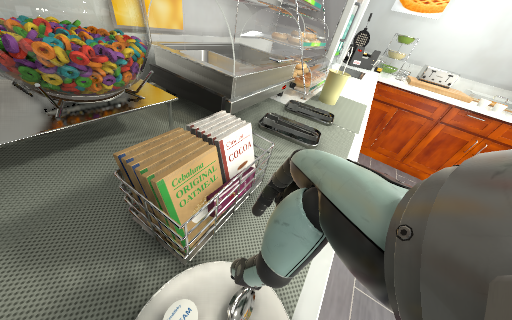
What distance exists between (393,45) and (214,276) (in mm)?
3276

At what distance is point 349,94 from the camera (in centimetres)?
114.1

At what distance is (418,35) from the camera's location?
7.299 feet

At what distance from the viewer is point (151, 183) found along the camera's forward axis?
19.4 centimetres

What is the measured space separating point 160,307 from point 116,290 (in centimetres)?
6.1

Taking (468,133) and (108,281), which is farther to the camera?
(468,133)

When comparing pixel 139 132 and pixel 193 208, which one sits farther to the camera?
pixel 139 132

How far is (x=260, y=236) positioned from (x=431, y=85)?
8.678 feet

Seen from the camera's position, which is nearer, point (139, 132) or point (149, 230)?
point (149, 230)

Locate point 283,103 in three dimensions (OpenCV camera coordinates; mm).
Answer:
(120, -247, 794)

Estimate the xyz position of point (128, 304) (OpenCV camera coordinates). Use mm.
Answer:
(-145, 164, 206)

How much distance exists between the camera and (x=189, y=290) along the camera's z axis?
0.722 feet

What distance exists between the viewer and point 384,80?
1967 mm

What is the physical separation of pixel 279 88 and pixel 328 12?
74.1cm

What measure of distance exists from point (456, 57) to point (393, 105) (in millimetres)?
1005

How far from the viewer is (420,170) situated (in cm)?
222.0

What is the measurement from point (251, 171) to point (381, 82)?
237.3cm

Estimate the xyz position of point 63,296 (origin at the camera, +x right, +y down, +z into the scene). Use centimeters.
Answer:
(-21.3, 15.1, 20.1)

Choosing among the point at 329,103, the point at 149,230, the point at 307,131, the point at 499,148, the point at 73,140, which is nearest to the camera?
the point at 149,230

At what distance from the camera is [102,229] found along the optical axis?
0.26 m

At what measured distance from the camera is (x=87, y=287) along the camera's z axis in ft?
0.69

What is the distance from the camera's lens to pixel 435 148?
6.689ft

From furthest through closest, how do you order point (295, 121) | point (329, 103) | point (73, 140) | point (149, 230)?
1. point (329, 103)
2. point (295, 121)
3. point (73, 140)
4. point (149, 230)
